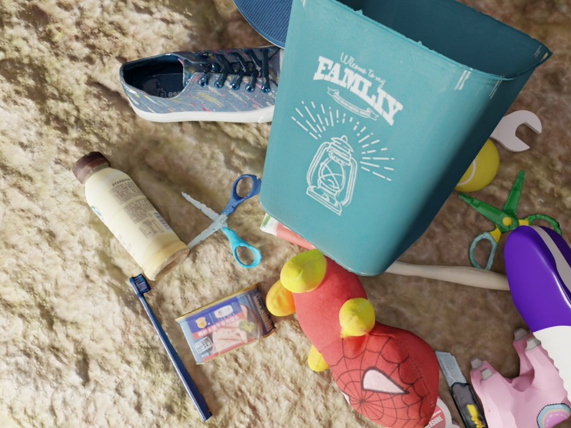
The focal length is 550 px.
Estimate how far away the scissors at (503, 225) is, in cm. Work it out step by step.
Edges: (471, 264), (558, 222)
Physical size parallel to the image plane ~ 11.0 cm
Apparent size = sqrt((558 - 471)**2 + (264 - 222)**2) = 97 px
Distance = focal length * physical size / apparent size = 550 * 11.0 / 97 = 62.4 cm
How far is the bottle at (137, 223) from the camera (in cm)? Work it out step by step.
Edges: (81, 157), (171, 268)
Physical size parallel to the image plane ~ 16.7 cm
Apparent size = sqrt((171 - 81)**2 + (268 - 157)**2) = 143 px
Distance = focal length * physical size / apparent size = 550 * 16.7 / 143 = 64.2 cm
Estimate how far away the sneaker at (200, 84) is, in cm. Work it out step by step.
Edges: (121, 84), (277, 84)
Physical size parallel to the image plane ~ 17.7 cm
Apparent size = 277 - 121 = 156 px
Distance = focal length * physical size / apparent size = 550 * 17.7 / 156 = 62.4 cm
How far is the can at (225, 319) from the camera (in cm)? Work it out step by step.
Edges: (187, 342), (267, 308)
Physical size parallel to the image plane ~ 9.8 cm
Apparent size = sqrt((267 - 187)**2 + (342 - 308)**2) = 87 px
Distance = focal length * physical size / apparent size = 550 * 9.8 / 87 = 62.0 cm
